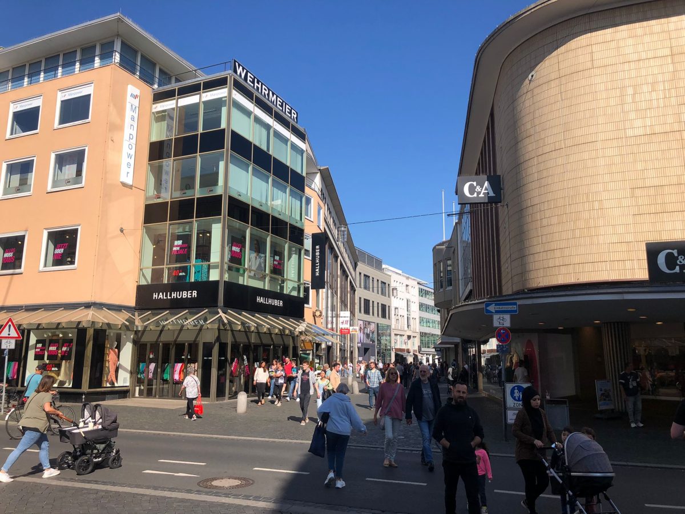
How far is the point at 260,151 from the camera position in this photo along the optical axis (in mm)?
27531

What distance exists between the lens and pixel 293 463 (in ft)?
34.3

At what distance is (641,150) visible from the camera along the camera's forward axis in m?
16.0

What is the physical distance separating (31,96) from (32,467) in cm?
2304

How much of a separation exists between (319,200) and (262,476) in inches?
1343

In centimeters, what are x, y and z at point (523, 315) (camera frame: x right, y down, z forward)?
(609, 197, 1806)

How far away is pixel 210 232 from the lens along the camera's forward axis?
2441 cm

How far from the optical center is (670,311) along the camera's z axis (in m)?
16.1

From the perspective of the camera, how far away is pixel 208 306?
920 inches

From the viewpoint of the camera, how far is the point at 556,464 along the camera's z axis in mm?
6934

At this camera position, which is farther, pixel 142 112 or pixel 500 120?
pixel 142 112

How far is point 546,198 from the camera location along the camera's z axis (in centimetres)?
1739

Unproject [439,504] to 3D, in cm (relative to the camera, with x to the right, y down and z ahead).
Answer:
(135, 345, 748)

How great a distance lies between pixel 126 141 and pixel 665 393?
2535cm

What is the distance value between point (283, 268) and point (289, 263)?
0.78 meters

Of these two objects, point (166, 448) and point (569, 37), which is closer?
point (166, 448)

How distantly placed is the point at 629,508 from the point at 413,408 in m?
3.94

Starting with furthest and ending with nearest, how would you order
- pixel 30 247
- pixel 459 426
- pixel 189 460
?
pixel 30 247
pixel 189 460
pixel 459 426

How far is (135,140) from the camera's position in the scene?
25.3 meters

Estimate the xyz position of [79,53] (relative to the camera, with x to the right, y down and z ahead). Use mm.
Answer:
(-12908, -9971, 26266)

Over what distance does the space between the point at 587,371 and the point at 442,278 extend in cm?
3117

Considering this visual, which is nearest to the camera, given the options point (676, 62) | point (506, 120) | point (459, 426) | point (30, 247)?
point (459, 426)

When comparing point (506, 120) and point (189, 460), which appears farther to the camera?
point (506, 120)
